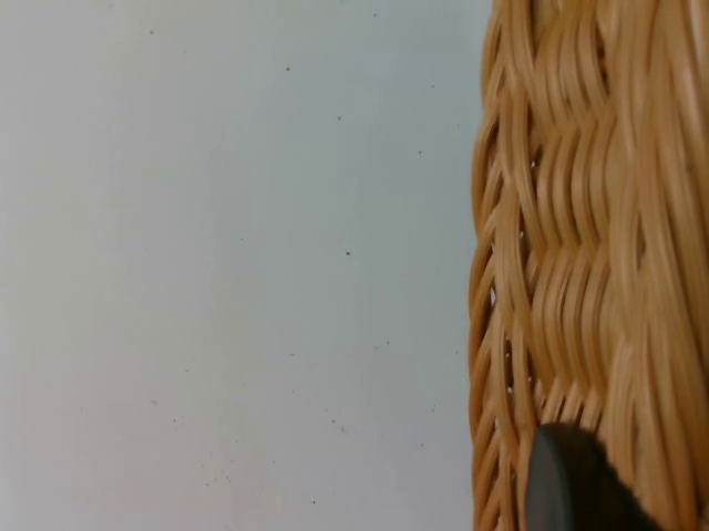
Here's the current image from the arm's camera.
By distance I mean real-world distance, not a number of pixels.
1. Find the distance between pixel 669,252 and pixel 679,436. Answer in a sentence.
The distance from pixel 669,252 to pixel 679,436 is 1 inch.
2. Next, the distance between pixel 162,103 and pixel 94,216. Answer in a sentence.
Pixel 162,103 and pixel 94,216 are 2 inches apart.
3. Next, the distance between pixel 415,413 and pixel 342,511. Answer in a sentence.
distance from pixel 415,413 to pixel 342,511 is roughly 2 inches
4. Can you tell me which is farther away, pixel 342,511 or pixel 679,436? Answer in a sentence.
Seen from the camera, of pixel 342,511 and pixel 679,436 the further one is pixel 342,511.
